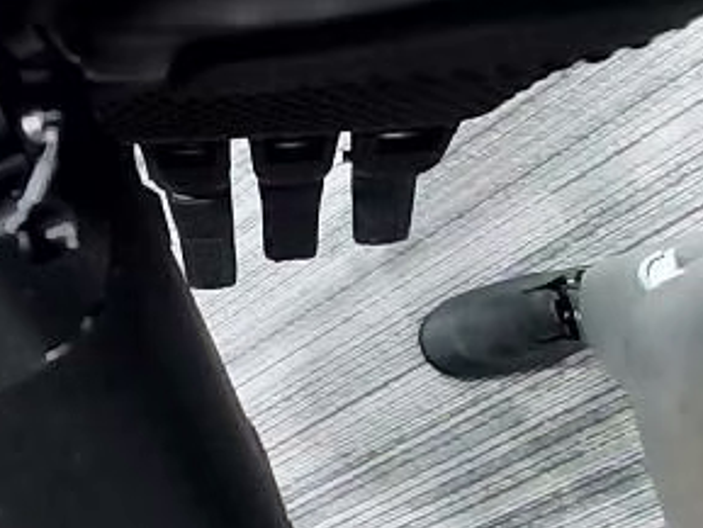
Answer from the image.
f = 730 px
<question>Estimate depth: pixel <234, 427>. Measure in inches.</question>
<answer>around 3.3 inches</answer>
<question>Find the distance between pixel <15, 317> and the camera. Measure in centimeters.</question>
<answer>around 5.8 centimeters</answer>
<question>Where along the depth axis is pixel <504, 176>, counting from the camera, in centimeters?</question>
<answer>around 61.8 centimeters</answer>
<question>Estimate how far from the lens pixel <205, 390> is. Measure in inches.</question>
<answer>around 3.1 inches</answer>
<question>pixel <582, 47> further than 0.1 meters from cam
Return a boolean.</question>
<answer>false</answer>
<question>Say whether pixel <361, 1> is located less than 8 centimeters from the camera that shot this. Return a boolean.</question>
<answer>true</answer>
